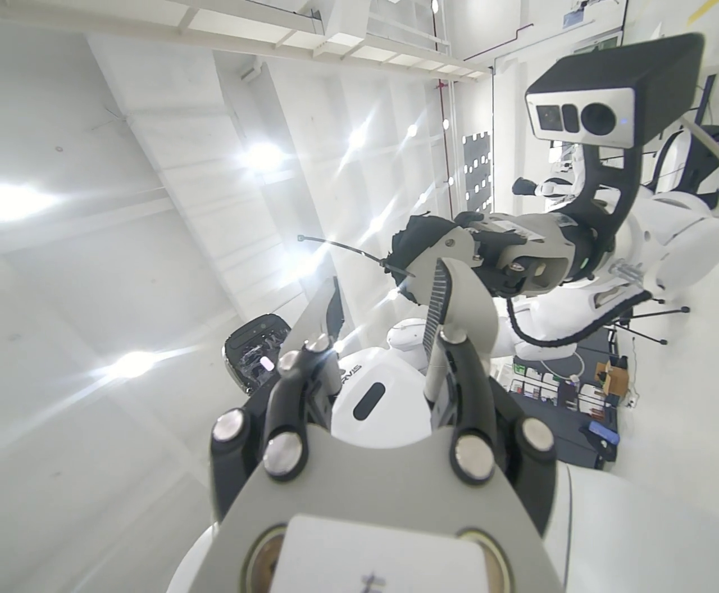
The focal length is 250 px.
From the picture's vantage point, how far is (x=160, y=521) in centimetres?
350.1

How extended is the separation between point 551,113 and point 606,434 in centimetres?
530.6

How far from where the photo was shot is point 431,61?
18.482 feet

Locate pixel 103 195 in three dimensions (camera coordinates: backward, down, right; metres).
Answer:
(-3.099, -1.013, -3.438)

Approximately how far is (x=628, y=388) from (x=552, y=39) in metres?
6.839

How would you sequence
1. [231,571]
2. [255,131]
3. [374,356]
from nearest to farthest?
[231,571] → [374,356] → [255,131]

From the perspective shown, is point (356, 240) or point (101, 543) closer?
point (101, 543)

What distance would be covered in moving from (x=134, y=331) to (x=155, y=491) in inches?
88.08

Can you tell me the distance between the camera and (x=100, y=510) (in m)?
3.052

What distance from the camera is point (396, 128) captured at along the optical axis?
5.814 metres

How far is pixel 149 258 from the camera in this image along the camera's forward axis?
10.907 ft

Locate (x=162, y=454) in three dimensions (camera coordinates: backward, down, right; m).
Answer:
(-3.448, 2.442, -3.011)

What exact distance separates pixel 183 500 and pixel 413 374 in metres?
5.371

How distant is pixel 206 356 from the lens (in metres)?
3.846

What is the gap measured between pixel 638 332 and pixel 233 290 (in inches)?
222.38

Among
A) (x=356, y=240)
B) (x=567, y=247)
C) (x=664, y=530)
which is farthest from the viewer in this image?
(x=356, y=240)

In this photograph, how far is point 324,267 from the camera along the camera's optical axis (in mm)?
5305

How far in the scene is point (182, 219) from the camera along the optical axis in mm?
3545

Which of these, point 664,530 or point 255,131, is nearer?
point 664,530

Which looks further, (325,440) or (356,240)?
(356,240)

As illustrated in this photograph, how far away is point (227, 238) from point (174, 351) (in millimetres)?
1781

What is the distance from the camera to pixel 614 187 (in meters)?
0.164

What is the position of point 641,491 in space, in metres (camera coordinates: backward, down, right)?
(-0.273, 0.236, 0.287)
